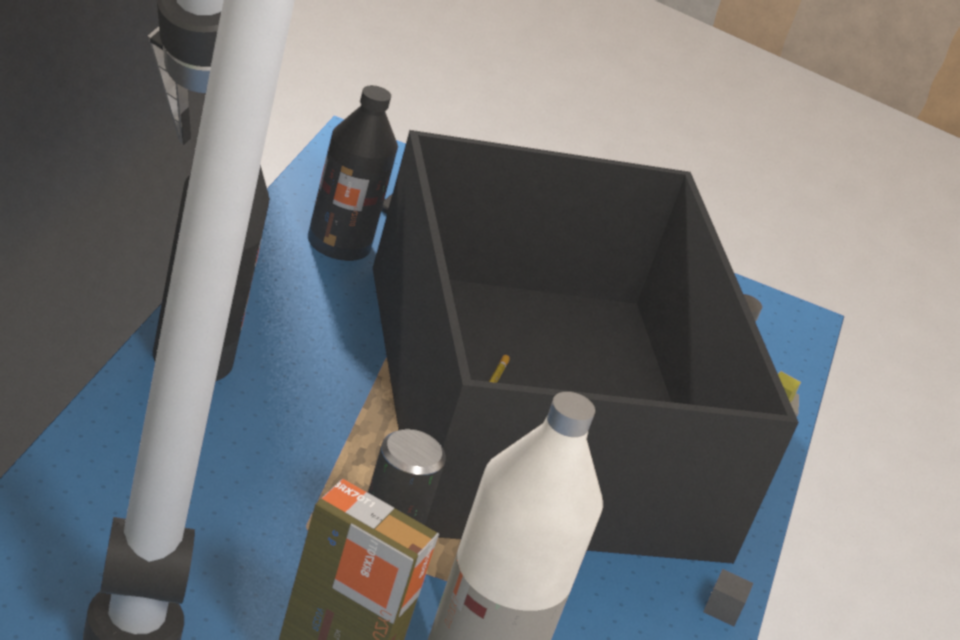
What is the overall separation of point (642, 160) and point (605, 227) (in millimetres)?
1867

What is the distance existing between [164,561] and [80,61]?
1.782ft

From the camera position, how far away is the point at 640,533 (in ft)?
5.230

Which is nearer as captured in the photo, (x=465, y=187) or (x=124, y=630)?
(x=124, y=630)

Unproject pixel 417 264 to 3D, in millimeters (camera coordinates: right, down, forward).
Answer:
(-58, -52, 1671)

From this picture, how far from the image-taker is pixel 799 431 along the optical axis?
183.0 centimetres

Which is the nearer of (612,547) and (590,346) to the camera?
(612,547)

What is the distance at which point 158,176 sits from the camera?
77.53 inches

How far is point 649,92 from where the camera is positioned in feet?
13.038

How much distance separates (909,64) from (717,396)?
2.676 m

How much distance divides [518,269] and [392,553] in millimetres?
660

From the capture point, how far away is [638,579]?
1.585 meters

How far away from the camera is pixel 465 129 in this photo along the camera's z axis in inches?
142.82

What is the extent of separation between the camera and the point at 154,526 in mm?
1283

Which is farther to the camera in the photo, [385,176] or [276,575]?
[385,176]

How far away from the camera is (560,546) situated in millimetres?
1257

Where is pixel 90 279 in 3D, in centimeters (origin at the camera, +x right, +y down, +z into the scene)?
(-40.9, -4.3, 188.6)
